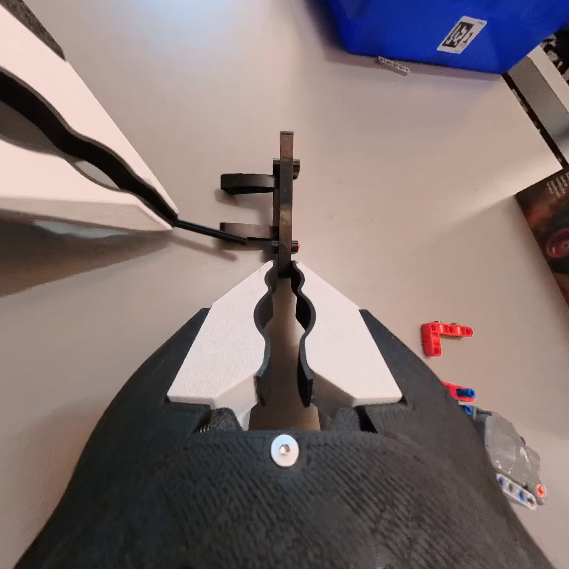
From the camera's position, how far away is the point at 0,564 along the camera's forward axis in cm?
9.0

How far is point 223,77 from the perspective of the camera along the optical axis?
7.41 inches

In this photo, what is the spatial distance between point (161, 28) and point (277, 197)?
17.2 centimetres

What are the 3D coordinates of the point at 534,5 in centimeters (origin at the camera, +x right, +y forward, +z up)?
(25.6, 24.5, 28.6)

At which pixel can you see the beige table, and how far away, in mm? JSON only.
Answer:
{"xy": [400, 184], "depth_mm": 213}

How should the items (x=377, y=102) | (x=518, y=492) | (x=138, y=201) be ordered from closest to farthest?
1. (x=138, y=201)
2. (x=518, y=492)
3. (x=377, y=102)

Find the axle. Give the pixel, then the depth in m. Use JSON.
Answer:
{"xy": [212, 232], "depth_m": 0.138}

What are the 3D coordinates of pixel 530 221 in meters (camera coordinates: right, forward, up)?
(0.257, 0.249, 0.066)

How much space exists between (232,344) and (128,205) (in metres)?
0.078

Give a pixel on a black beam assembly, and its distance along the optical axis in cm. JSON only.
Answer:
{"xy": [285, 197], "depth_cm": 14.1}

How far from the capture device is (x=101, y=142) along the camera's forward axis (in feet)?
0.313

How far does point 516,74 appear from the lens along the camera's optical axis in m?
0.346

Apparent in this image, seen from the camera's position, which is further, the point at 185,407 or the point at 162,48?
the point at 162,48

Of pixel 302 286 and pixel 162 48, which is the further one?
pixel 162 48

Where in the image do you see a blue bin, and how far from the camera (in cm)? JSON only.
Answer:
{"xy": [415, 30], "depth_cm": 23.8}

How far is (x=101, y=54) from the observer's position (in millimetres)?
163

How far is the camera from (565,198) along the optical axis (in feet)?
0.733

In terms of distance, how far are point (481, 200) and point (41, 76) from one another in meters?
0.323

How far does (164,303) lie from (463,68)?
0.441m

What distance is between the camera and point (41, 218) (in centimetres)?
8.7

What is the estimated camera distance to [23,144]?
78 millimetres
